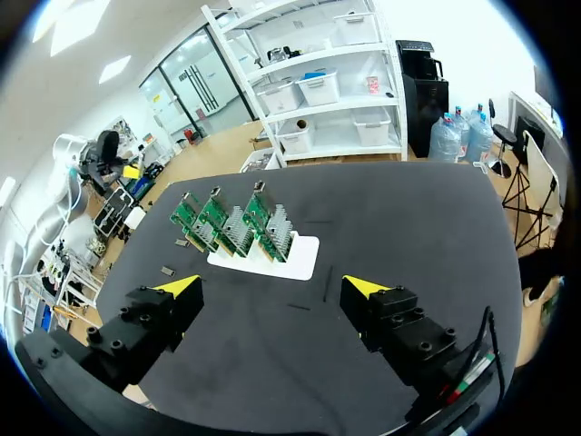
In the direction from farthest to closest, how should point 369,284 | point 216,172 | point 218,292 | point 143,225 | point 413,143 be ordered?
point 216,172
point 413,143
point 143,225
point 218,292
point 369,284

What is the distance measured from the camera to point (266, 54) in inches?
46.59

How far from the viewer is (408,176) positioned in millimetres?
333

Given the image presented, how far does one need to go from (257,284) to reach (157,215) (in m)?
0.554

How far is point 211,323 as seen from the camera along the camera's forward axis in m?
0.282

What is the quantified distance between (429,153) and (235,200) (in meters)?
1.569

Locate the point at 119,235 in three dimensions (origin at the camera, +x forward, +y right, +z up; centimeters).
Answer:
(194.0, -217.4, -32.8)

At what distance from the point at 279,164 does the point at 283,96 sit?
683mm

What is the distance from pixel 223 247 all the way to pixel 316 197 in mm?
214

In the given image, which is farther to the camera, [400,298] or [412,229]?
[412,229]

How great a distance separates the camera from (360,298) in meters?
0.082

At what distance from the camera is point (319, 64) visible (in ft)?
4.205

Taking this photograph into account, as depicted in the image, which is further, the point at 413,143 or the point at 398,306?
the point at 413,143

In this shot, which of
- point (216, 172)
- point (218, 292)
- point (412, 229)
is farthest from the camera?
point (216, 172)

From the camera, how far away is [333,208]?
0.359 m

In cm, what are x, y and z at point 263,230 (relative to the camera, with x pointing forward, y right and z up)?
(23.8, -1.8, -2.3)

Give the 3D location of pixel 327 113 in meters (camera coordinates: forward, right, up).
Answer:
(1.619, 0.466, 0.933)

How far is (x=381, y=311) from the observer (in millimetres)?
63

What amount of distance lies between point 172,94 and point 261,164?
3.113 metres

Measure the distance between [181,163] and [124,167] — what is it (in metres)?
3.362

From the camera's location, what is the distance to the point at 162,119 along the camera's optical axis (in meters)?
3.466

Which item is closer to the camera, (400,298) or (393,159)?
(400,298)

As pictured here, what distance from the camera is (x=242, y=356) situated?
22.6 cm
